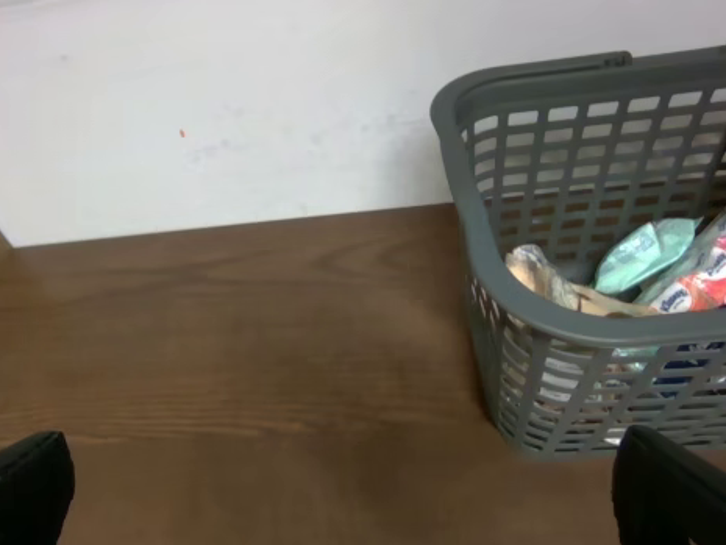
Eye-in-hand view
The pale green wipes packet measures 4.7 cm across.
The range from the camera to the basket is 48.1 cm.
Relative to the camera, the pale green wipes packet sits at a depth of 51.2 cm.
